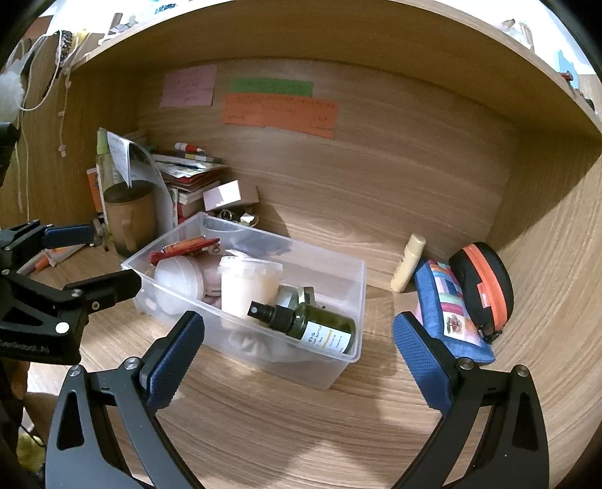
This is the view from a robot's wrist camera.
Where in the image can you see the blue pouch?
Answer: (452, 316)
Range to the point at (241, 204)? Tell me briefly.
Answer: Close to 0.380 metres.
